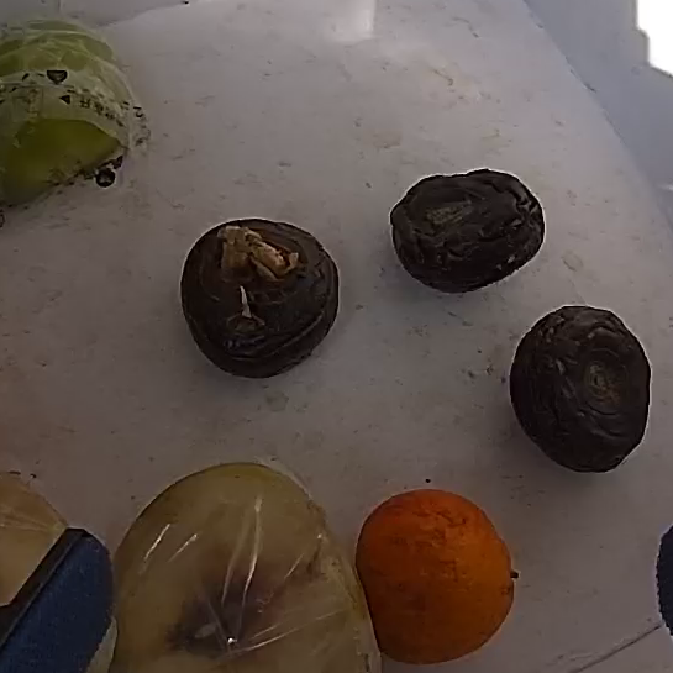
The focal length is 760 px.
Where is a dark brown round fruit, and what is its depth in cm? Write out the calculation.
Position in the image: (578, 382)
Opposite edges: (528, 332), (639, 443)
Size in pixels = √((639 - 528)² + (443 - 332)²) = 157 px
Actual size ≈ 3.9 cm
Distance = focal length × actual size / size in pixels = 760 × 3.9 / 157 = 18.9 cm
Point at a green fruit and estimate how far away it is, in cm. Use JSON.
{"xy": [36, 109], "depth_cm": 17.8}
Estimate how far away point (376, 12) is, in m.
0.25
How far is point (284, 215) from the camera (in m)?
0.21
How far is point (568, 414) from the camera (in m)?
0.18
